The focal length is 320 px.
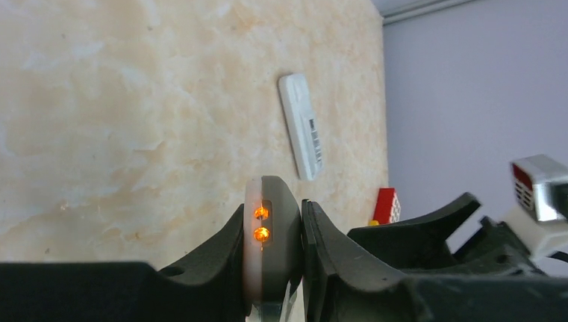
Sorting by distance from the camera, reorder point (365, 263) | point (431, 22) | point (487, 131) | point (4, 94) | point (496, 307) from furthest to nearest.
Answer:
point (431, 22)
point (487, 131)
point (4, 94)
point (365, 263)
point (496, 307)

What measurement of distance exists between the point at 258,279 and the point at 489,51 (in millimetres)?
836

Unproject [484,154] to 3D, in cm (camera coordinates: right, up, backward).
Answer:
(44.6, 1.5, -71.9)

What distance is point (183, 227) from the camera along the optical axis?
25.5 centimetres

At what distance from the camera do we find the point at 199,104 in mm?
277

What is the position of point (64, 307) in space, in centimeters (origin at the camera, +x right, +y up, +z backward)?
(-2.1, -1.4, -2.9)

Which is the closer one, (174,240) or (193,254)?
(193,254)

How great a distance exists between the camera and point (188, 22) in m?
0.272

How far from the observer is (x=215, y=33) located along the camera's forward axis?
29.8cm

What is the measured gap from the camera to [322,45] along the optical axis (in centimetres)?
49.4

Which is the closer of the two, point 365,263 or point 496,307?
point 496,307

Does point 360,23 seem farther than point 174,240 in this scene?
Yes

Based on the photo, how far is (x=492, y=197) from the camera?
70.4 centimetres

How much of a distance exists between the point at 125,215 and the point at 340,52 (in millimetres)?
456

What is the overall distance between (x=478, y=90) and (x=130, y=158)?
2.522 feet

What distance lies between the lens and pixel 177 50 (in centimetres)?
25.9

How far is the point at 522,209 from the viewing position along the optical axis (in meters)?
0.247

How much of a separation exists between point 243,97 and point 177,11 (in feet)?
0.324

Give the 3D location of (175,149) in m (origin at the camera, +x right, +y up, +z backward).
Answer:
(-0.085, 0.009, -0.252)

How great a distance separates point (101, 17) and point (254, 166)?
0.605 ft

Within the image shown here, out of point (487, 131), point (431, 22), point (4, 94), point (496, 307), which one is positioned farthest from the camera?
point (431, 22)

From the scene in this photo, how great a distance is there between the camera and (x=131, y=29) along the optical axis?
226mm

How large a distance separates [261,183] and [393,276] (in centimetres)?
5.8
